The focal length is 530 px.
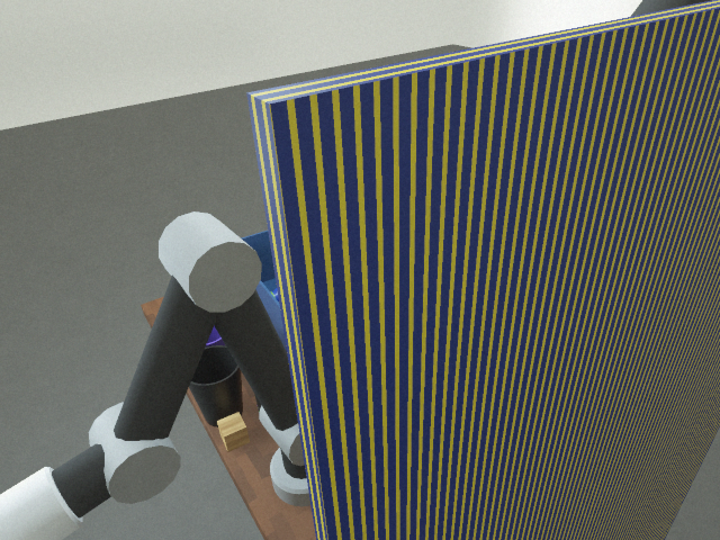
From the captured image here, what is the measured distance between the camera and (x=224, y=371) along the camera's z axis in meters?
0.84

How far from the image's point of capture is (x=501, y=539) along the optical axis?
20.66 inches

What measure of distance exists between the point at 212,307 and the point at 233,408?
0.38 meters

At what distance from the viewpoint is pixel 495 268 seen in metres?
0.31

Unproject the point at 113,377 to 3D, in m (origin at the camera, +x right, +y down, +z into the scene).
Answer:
(-0.864, 0.376, 1.854)

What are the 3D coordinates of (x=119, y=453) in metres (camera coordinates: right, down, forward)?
(-0.231, 0.177, 0.509)

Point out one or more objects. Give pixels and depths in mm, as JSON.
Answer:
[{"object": "cup", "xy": [221, 393], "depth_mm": 769}, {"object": "block", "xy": [233, 431], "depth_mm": 767}]

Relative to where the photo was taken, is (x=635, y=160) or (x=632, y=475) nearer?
(x=635, y=160)

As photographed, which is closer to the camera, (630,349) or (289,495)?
(630,349)

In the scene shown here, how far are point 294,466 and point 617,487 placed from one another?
16.40 inches

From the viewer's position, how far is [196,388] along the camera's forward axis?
2.493ft

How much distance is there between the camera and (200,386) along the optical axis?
753mm

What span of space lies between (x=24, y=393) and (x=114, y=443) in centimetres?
159.3

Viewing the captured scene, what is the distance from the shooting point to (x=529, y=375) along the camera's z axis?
1.313ft

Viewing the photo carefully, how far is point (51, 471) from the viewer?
514mm

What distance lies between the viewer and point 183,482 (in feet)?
4.89

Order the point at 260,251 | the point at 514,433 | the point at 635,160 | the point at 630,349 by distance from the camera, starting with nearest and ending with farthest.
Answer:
the point at 635,160 < the point at 514,433 < the point at 630,349 < the point at 260,251

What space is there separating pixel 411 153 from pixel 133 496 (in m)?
0.47
